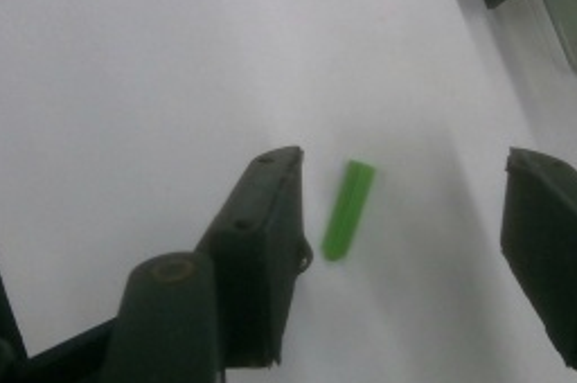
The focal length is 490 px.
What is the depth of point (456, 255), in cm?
12.8
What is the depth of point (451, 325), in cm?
12.7
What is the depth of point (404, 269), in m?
0.13
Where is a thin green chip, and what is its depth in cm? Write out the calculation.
Pixel: (359, 176)
Edge pixels: (331, 260), (362, 166)
Size in pixels = sqrt((362 - 331)^2 + (260 - 166)^2) = 99 px
Real size: about 2.6 cm
Depth = focal length * real size / size in pixels = 490 * 2.6 / 99 = 12.9 cm
